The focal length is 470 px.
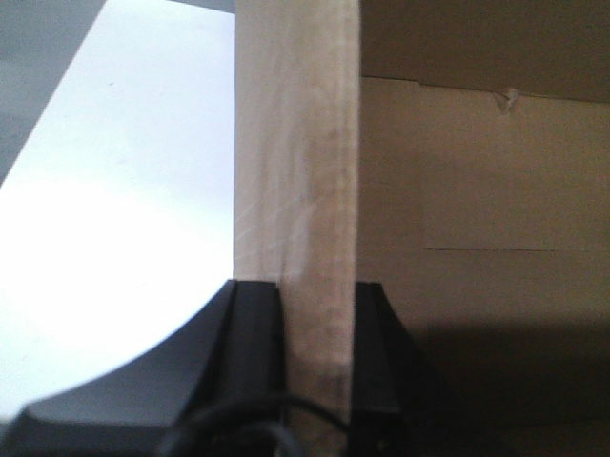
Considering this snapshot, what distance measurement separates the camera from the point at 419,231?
1.137 ft

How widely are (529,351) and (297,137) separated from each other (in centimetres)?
33.0

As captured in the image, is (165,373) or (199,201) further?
(199,201)

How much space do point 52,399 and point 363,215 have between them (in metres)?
0.294

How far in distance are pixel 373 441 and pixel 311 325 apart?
0.069ft

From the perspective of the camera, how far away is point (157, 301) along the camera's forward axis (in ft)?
1.491

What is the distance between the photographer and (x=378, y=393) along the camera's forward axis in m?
0.074

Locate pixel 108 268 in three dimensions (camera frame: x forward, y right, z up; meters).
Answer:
(0.461, -0.180, -0.063)

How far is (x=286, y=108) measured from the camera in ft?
0.375

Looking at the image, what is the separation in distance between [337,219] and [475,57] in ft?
1.011

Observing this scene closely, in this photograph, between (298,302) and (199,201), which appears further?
(199,201)

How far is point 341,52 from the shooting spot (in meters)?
0.083

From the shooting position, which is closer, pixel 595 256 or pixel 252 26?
pixel 252 26

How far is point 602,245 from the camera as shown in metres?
0.395

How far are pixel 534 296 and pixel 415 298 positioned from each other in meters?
0.103

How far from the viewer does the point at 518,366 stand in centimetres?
34.3

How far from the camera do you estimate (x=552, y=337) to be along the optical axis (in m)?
0.355

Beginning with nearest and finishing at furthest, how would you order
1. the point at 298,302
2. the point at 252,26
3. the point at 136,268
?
the point at 298,302
the point at 252,26
the point at 136,268

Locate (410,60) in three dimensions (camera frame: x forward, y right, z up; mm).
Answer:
(341, 86, 105)

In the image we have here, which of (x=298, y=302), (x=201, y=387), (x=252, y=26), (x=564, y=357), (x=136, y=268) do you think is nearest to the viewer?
(x=201, y=387)

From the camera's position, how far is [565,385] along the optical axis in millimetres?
351

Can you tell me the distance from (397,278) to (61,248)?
32.8 cm

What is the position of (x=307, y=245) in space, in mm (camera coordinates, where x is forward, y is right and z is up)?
(87, 3, -8)
